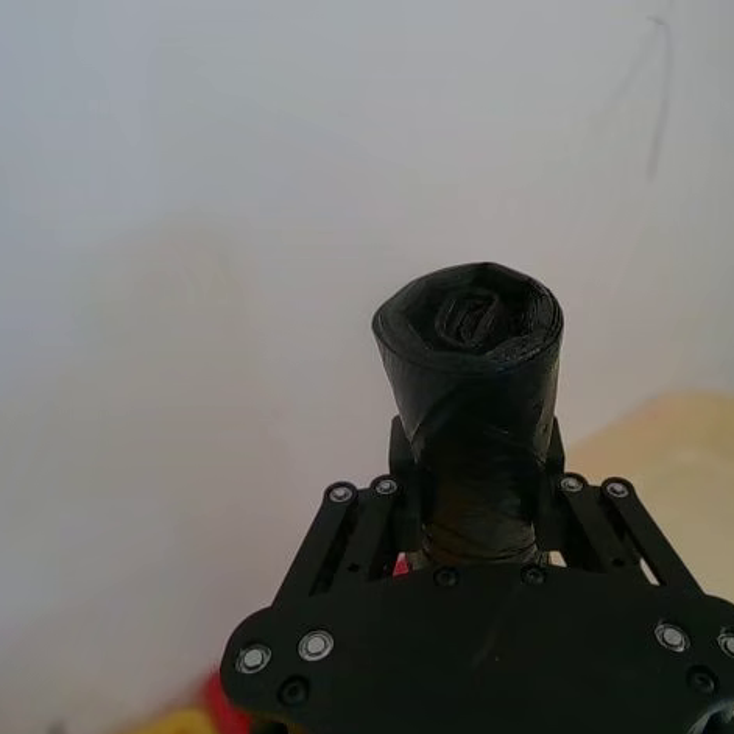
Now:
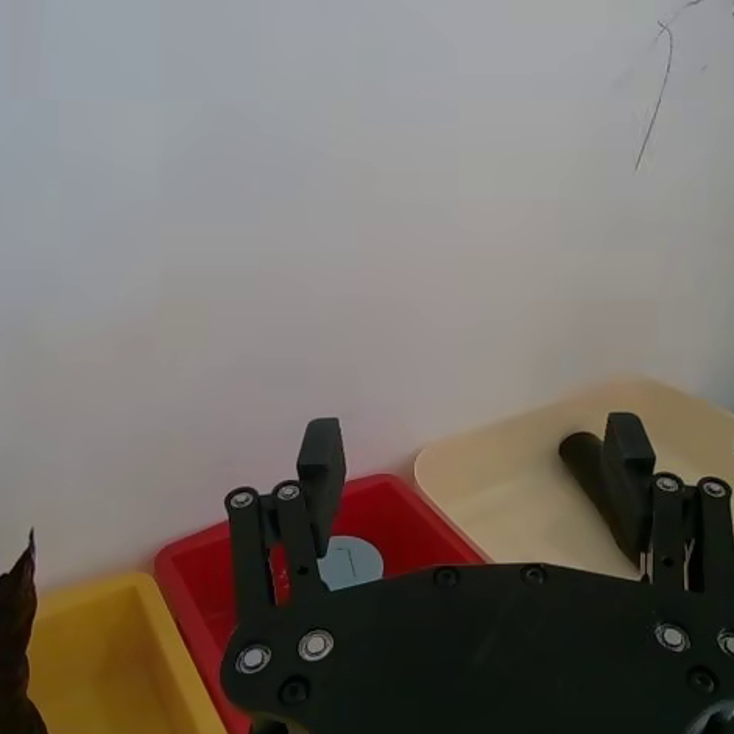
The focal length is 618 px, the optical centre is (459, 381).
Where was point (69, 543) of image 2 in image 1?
[110, 690]
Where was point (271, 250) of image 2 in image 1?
[274, 346]
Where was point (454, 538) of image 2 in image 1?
hidden
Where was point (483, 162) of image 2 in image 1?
[487, 204]
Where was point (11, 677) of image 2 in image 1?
out of view
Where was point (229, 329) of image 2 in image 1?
[243, 437]
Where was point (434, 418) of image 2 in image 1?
hidden
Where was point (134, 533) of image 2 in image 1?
[178, 665]
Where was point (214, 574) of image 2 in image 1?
hidden
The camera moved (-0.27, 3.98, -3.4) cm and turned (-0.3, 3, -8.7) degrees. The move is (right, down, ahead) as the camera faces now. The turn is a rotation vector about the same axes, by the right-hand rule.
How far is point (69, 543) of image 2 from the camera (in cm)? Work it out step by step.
Same point in image 1: (110, 690)
Lens distortion: small
Without the rotation = (110, 690) rotated by (0.3, -3, 8.7) degrees = (22, 636)
Parallax in y = 636 - 543 = 93 px
Pixels from centre = 636 - 381 = 255 px
Depth = (focal length · move down - pixels from centre · move ahead) / parallax = (618 · 3.98 - 255 · (-3.4)) / 93 = (2459.64 - (-867)) / 93 = 3326.64 / 93 = 35.8 cm
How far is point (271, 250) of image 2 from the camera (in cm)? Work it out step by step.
Same point in image 1: (274, 346)
Lens distortion: small
Without the rotation = (274, 346) rotated by (0.3, -3, 8.7) degrees = (246, 312)
Parallax in y = 312 - 250 = 62 px
Pixels from centre = 312 - 381 = -69 px
Depth = (focal length · move down - pixels from centre · move ahead) / parallax = (618 · 3.98 - (-69) · (-3.4)) / 62 = (2459.64 - 234.6) / 62 = 2225.04 / 62 = 35.9 cm
